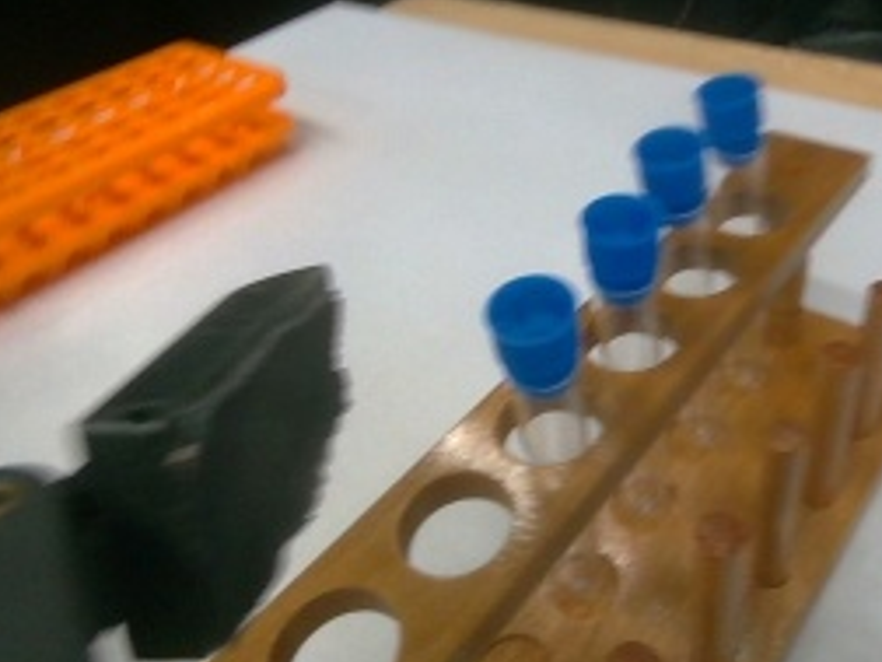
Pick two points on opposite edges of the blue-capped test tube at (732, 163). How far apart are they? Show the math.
Real size ≈ 4.3 cm
Opposite edges: (728, 75), (736, 232)
Apparent size = sqrt((736 - 728)^2 + (232 - 75)^2) = 157 px
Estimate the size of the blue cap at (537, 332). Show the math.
Real size ≈ 2.1 cm
Opposite edges: (521, 277), (555, 391)
Apparent size = sqrt((555 - 521)^2 + (391 - 277)^2) = 119 px
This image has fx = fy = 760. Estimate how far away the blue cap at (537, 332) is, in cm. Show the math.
Depth = focal length * real size / apparent size = 760 * 2.1 / 119 = 13.4 cm
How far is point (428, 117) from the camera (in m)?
0.482
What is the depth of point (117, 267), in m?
0.389
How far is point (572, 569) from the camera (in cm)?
21.1
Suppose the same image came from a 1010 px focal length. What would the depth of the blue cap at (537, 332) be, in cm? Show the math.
Depth = focal length * real size / apparent size = 1010 * 2.1 / 119 = 17.8 cm
